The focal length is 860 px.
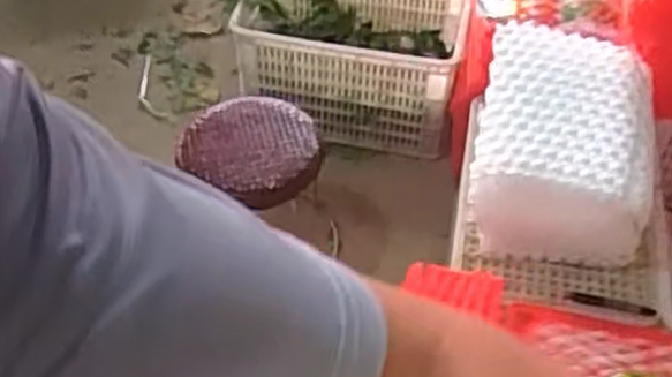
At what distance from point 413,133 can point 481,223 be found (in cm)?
50.6

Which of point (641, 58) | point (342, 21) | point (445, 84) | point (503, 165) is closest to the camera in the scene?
point (503, 165)

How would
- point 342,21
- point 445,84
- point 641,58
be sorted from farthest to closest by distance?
point 342,21 > point 445,84 > point 641,58

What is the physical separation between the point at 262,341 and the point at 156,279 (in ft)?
0.118

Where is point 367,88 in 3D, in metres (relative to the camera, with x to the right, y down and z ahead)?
(0.065, -0.211, 1.806)

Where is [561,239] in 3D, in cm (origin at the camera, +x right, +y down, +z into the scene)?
(36.6, 8.2, 141.0)

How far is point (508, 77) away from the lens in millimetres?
1438

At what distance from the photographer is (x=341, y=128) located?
192.8cm

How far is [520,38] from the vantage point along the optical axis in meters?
1.488

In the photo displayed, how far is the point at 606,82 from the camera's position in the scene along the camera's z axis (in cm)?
143.3

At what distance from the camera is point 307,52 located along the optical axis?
5.620ft

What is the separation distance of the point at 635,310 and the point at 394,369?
1.195 metres

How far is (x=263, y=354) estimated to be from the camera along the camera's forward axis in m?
0.243

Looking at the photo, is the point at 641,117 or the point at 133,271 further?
the point at 641,117

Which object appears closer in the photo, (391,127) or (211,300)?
(211,300)

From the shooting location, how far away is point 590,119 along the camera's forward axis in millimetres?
1394

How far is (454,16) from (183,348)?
5.764 ft

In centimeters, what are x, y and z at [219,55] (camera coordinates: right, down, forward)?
(-28.2, -32.1, 207.2)

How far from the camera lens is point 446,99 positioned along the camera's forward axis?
1.798 metres

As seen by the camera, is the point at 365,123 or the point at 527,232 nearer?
the point at 527,232

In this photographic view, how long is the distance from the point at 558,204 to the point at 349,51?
21.96 inches

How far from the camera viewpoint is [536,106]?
140.3cm

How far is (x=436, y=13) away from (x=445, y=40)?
7.7 cm
